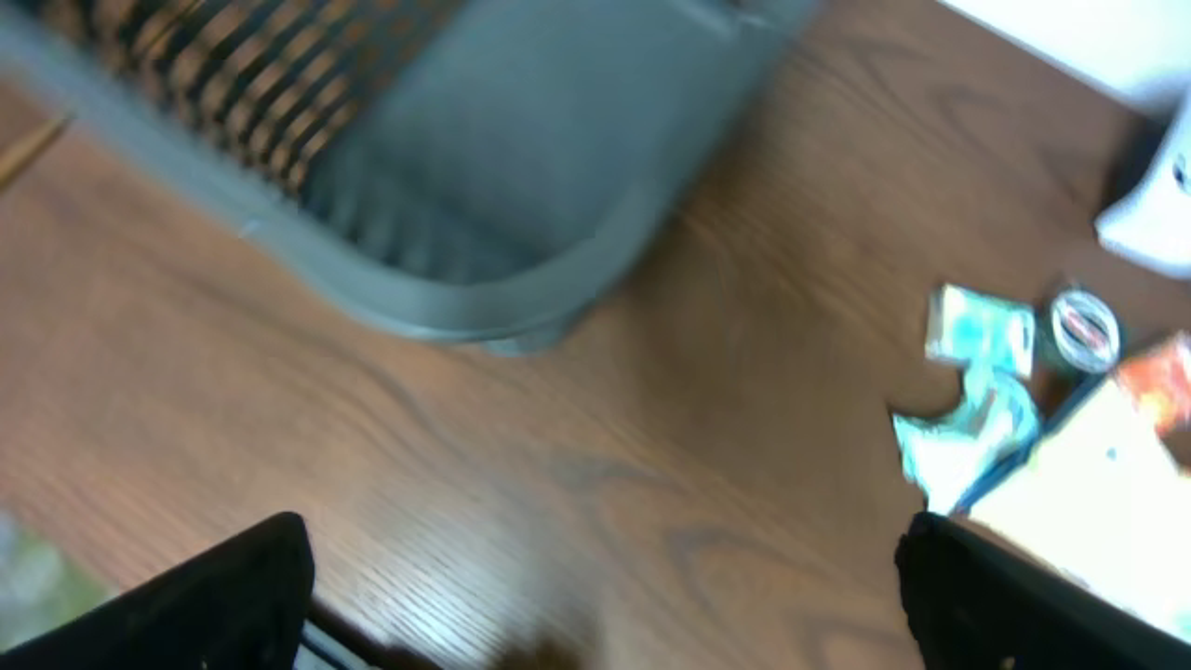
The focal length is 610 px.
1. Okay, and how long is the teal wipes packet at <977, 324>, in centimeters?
About 8.0 cm
